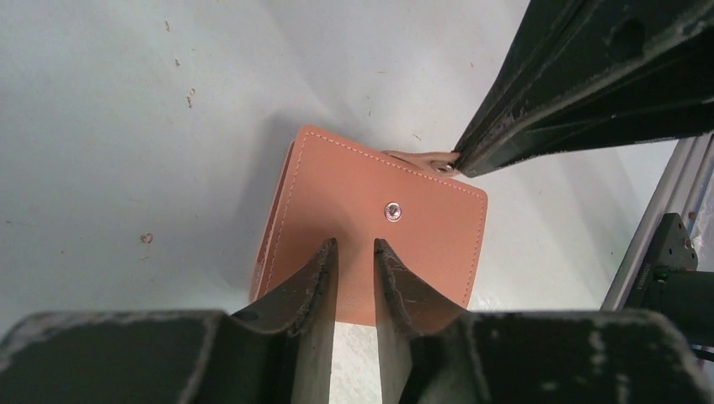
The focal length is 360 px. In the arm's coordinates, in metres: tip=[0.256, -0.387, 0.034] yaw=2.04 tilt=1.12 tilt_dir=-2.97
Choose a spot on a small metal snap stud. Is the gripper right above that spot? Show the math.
Small metal snap stud: at (392, 209)
Going straight down, the gripper lands at: (349, 246)
Gap right in the image ≈ 0.021 m
Gap up in the image ≈ 0.017 m
Image right, in the arm's axes = (cos(yaw), sin(yaw)) = (cos(2.04), sin(2.04)) = (-0.452, 0.892)
Image up, in the arm's axes = (-sin(yaw), cos(yaw)) = (-0.892, -0.452)
Move = gap right × image right + gap up × image up = 0.021 × (-0.452, 0.892) + 0.017 × (-0.892, -0.452) = (-0.025, 0.011) m
Target = tip + move = (0.256, -0.387) + (-0.025, 0.011) = (0.231, -0.376) m
Length of the move = √((-0.025)² + 0.011²) = 0.027 m
Lined up (within 0.02 m)? 0.027 ≥ 0.02, so no
